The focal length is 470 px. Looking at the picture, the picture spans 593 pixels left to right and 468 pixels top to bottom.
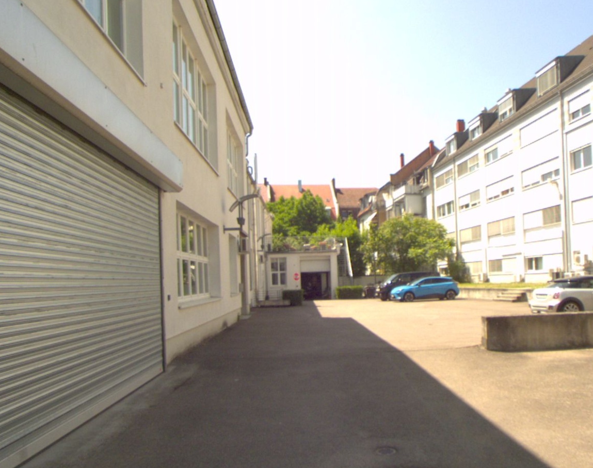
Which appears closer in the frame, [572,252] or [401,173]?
[572,252]

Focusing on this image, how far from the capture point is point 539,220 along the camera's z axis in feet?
103

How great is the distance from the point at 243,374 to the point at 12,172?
16.6 ft

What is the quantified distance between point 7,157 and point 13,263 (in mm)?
895

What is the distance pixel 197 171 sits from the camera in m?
11.6

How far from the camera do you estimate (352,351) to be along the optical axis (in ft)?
33.0

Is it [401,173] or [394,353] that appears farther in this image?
[401,173]

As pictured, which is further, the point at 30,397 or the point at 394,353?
the point at 394,353

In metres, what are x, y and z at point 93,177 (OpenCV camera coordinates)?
(-2.42, -0.65, 5.90)

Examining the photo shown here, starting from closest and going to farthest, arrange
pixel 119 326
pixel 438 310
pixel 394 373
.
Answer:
pixel 119 326 < pixel 394 373 < pixel 438 310

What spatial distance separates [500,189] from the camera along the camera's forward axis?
3672 centimetres

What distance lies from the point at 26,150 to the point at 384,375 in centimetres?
578

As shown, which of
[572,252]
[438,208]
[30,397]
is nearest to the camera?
[30,397]

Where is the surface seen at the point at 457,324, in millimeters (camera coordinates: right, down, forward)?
(5480, 3100, 15424)

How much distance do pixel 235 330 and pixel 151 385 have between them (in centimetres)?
775

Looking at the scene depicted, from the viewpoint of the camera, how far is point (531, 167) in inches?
1276

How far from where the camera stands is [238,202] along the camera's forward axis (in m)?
18.3

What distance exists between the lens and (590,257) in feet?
85.9

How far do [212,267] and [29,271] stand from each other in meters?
9.65

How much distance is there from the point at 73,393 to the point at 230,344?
6710mm

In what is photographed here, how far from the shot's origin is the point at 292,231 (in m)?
64.6

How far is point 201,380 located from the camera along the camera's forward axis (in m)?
7.96

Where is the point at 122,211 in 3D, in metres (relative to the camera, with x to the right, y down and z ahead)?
(-2.41, -0.29, 6.75)
